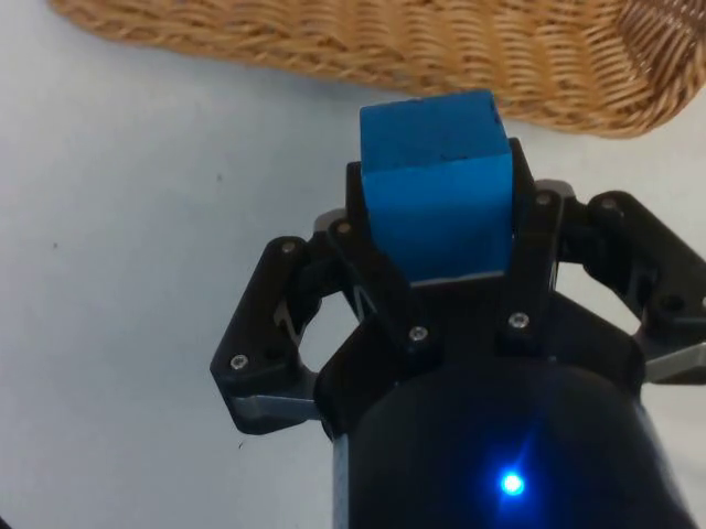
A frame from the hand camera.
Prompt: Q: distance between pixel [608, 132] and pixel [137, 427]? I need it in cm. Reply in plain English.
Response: Close to 39.9 centimeters.

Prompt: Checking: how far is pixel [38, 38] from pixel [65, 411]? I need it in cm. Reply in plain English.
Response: It comes to 28.5 centimeters.

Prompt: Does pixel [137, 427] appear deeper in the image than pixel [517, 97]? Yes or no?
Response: yes

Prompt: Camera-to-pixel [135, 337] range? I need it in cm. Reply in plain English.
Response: Depth: 46.5 centimeters.

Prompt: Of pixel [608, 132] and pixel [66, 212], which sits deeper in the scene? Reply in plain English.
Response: Pixel [66, 212] lies farther out.

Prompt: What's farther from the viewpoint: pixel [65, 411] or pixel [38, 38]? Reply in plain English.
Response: The more distant is pixel [65, 411].

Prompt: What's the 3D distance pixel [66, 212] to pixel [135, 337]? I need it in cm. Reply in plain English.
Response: Just about 10.5 centimeters.

